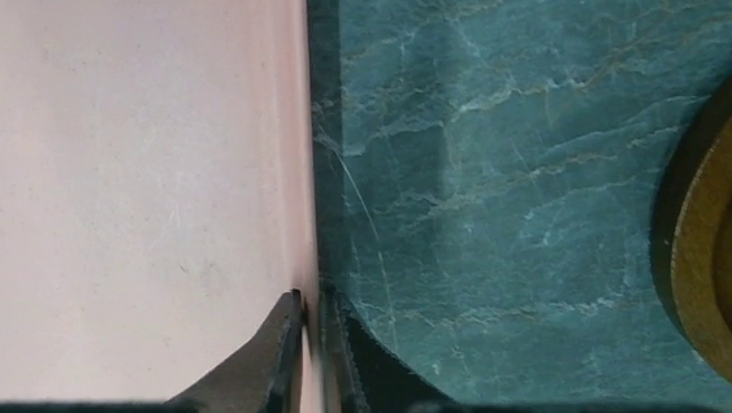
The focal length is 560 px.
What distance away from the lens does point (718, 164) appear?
0.431 feet

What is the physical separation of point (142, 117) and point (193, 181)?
0.065ft

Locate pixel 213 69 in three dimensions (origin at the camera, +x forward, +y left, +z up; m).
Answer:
(0.133, 0.036, 0.033)

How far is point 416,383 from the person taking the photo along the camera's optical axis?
8.6 cm

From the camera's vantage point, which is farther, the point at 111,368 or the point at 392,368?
the point at 111,368

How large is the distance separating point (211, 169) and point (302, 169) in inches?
0.92

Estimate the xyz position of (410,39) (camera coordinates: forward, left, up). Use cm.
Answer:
(13.2, -1.0, 3.8)

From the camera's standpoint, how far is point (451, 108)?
13.8 centimetres

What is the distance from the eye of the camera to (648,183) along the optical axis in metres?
0.144

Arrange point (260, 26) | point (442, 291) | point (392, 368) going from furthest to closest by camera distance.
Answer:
point (442, 291)
point (260, 26)
point (392, 368)

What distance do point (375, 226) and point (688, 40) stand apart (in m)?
0.082

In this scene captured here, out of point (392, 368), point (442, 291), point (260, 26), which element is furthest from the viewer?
point (442, 291)

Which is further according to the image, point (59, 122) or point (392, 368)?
point (59, 122)

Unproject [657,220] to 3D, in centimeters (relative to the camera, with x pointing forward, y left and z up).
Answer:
(14.5, -7.2, -0.4)

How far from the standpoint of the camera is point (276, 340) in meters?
0.104

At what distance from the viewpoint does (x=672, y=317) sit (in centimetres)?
15.0

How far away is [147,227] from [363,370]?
0.085 metres

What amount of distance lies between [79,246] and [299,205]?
63mm

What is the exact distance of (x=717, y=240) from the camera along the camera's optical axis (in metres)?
0.138

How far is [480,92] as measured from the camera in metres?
0.137

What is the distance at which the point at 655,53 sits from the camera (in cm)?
13.4

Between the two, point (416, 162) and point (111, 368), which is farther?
point (111, 368)

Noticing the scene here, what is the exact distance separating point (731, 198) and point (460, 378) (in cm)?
8.2
